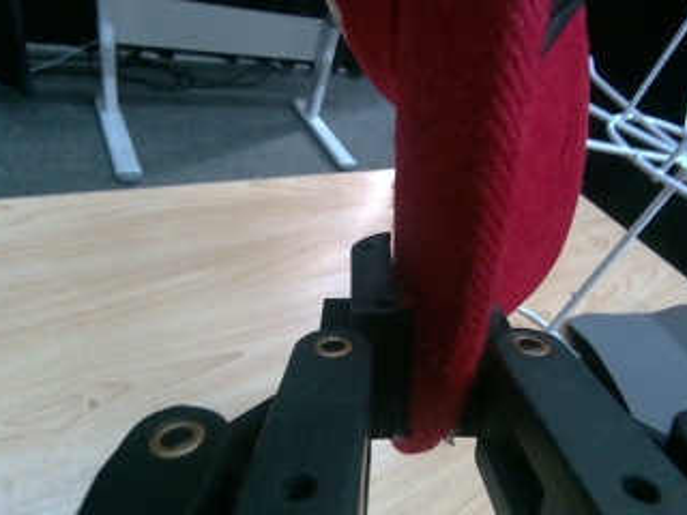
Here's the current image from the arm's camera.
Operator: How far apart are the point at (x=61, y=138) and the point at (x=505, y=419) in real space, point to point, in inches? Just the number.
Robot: 65.7
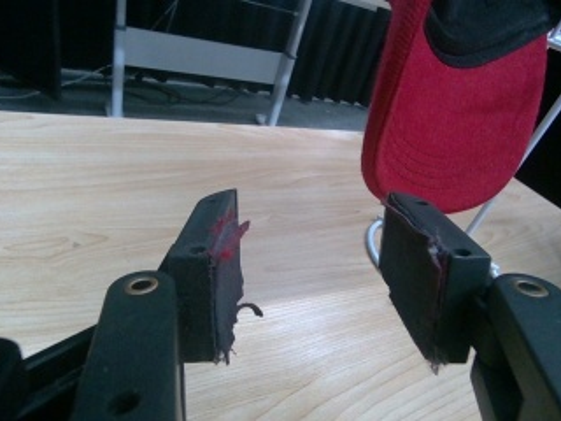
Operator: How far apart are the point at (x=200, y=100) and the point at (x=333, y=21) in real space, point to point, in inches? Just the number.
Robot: 37.9
